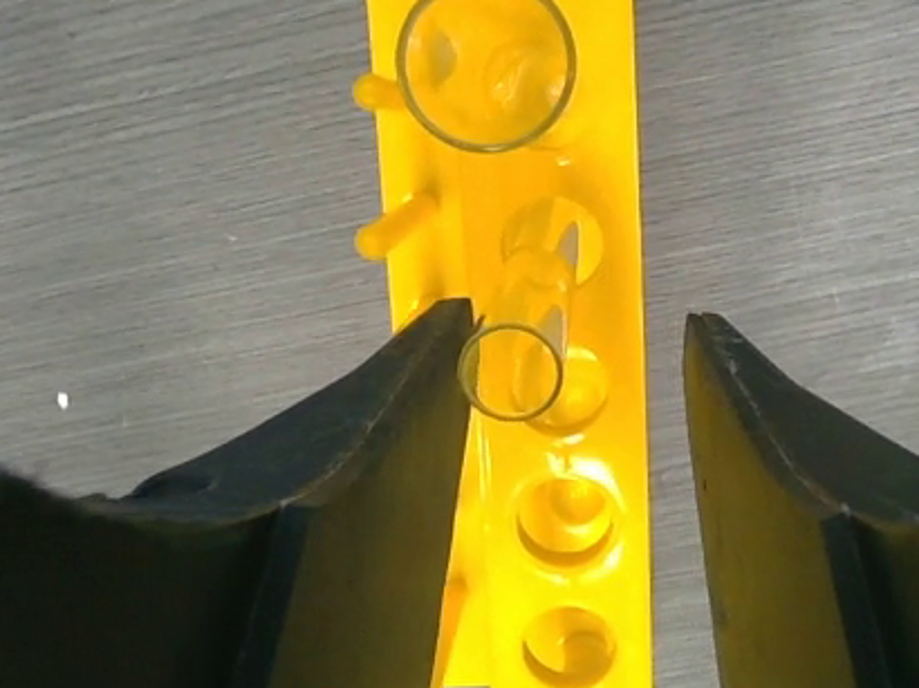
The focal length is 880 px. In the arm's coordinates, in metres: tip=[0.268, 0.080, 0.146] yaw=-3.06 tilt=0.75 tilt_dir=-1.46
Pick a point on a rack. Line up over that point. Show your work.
Rack: pixel (599, 95)
Where the gripper would land: (582, 291)
Gap right in the image: about 0.003 m
Gap up in the image: about 0.041 m
Image right, in the arm's axes = (cos(yaw), sin(yaw)) = (cos(-3.06), sin(-3.06)) = (-0.997, -0.082)
Image up, in the arm's axes = (-sin(yaw), cos(yaw)) = (0.082, -0.997)
Move = gap right * image right + gap up * image up = 0.003 * (-0.997, -0.082) + 0.041 * (0.082, -0.997) = (0.000, -0.041) m
Goal = tip + move = (0.268, 0.080) + (0.000, -0.041) = (0.268, 0.039) m
Length of the move = sqrt(0.000^2 + (-0.041)^2) = 0.041 m
Already lined up (within 0.02 m)? 0.041 >= 0.02, so no
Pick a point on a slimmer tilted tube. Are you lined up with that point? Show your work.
Slimmer tilted tube: pixel (516, 364)
Where the gripper would land: (582, 291)
Gap right in the image: about -0.009 m
Gap up in the image: about -0.003 m
Image right, in the arm's axes = (cos(yaw), sin(yaw)) = (cos(-3.06), sin(-3.06)) = (-0.997, -0.082)
Image up, in the arm's axes = (-sin(yaw), cos(yaw)) = (0.082, -0.997)
Move = gap right * image right + gap up * image up = -0.009 * (-0.997, -0.082) + (-0.003) * (0.082, -0.997) = (0.009, 0.004) m
Goal = tip + move = (0.268, 0.080) + (0.009, 0.004) = (0.277, 0.084) m
Length of the move = sqrt(0.009^2 + 0.004^2) = 0.010 m
Lined up (within 0.02 m)? 0.010 < 0.02, so yes
